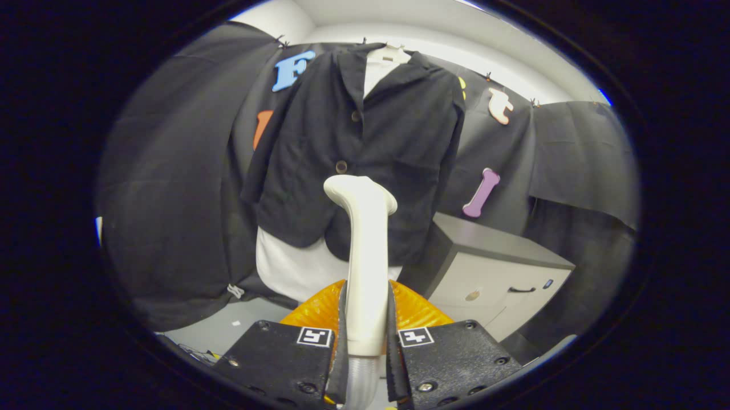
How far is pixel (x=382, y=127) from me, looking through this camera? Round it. 32 centimeters
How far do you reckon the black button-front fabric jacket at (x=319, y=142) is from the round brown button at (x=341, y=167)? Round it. 8 centimeters
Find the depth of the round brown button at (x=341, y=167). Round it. 33 centimeters
